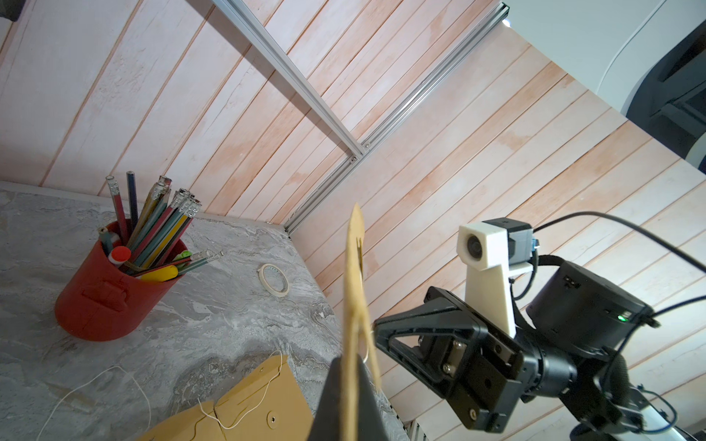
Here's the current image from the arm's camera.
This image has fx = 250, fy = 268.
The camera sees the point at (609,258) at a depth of 617 mm.
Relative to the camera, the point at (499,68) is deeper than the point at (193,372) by 365 mm.
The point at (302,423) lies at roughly 438 mm from the camera.
